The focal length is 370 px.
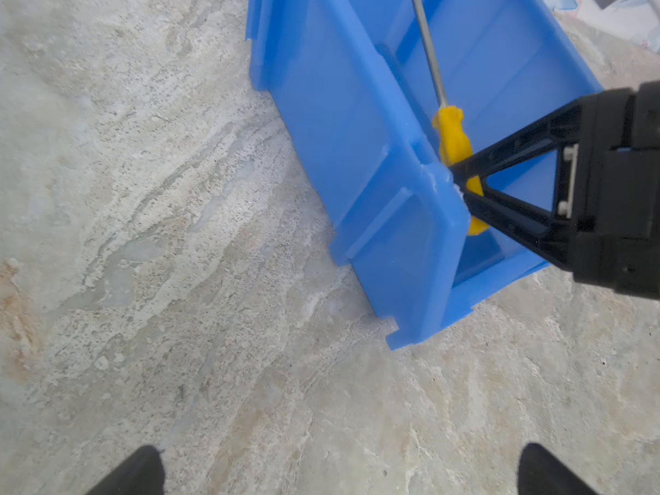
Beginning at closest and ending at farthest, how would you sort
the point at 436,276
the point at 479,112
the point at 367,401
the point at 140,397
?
the point at 436,276, the point at 140,397, the point at 367,401, the point at 479,112

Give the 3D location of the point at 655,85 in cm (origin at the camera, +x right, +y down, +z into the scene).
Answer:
(11.0, -5.2, 12.1)

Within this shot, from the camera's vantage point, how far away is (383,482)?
0.20 metres

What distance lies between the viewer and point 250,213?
0.24m

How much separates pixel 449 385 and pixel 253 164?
0.622ft

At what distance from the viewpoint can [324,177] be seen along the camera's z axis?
237 millimetres

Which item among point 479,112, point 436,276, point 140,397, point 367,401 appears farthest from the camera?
point 479,112

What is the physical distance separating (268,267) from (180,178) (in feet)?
0.25

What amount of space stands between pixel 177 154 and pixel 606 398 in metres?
0.35

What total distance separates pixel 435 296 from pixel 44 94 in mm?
252

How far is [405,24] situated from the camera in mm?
306

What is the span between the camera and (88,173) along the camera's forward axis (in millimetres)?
218

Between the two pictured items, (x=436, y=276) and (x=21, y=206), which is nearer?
(x=436, y=276)

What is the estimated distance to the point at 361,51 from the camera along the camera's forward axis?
0.510 feet

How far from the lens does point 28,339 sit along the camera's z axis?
7.16 inches

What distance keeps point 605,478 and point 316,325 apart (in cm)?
22.3

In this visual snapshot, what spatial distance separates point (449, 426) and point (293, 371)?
0.10 m

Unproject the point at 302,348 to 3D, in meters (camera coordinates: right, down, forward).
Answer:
(-0.016, 0.056, 0.217)

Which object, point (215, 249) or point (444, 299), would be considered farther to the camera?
point (215, 249)

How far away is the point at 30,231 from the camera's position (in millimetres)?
199

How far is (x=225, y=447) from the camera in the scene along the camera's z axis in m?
0.19

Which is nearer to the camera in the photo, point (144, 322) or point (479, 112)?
point (144, 322)

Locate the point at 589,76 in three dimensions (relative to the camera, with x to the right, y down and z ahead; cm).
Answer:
(15.3, -9.4, 21.1)
